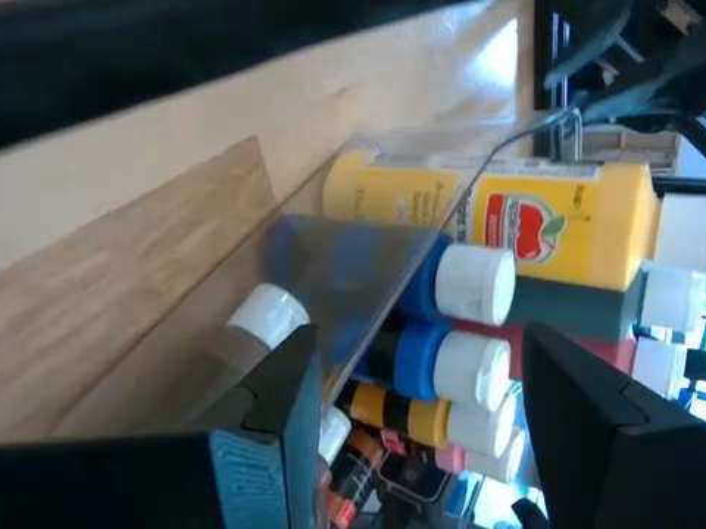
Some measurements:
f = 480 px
Q1. Does the camera see the surface at (602, 488) from a shorter distance than the yellow bottle at (544, 221)?
A1. yes

Q2. Tell me how far into the scene the surface at (27, 235) sits, measured from the camera. Measure in millimeters. Reply in plain English.
A2. The camera sees the surface at (27, 235) at a depth of 138 millimetres.

Q3. how far away is the surface at (44, 376) from the camera in this shot
Measure in millimeters. Reply in plain English.
A3. From the viewpoint of this photo, the surface at (44, 376) is 147 millimetres away.

